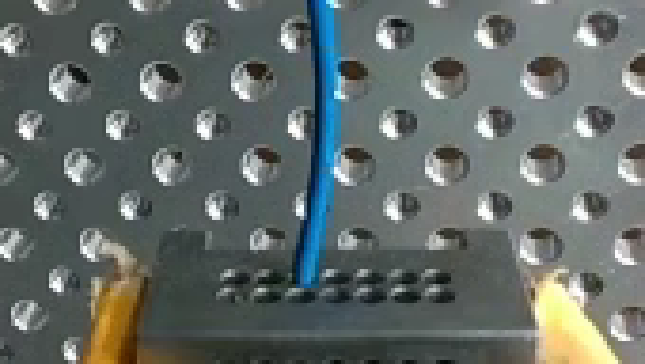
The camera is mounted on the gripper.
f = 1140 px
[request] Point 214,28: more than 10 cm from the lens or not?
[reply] yes
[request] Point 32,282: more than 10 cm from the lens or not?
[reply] yes
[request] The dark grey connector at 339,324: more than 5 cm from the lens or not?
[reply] yes
